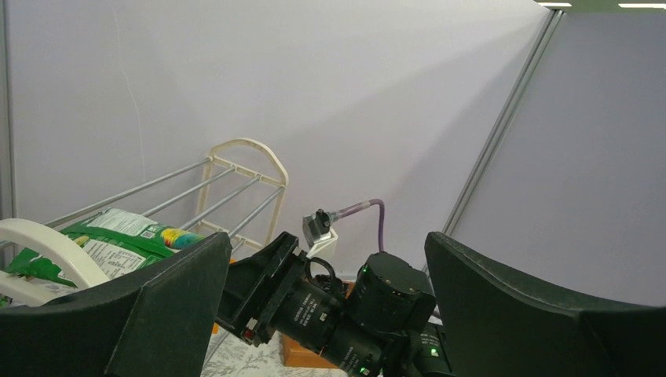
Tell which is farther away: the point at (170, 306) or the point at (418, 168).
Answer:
The point at (418, 168).
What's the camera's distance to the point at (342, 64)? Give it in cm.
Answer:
79.4 cm.
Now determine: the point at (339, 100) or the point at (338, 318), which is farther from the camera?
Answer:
The point at (339, 100).
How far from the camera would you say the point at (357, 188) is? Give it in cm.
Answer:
98.4 cm.
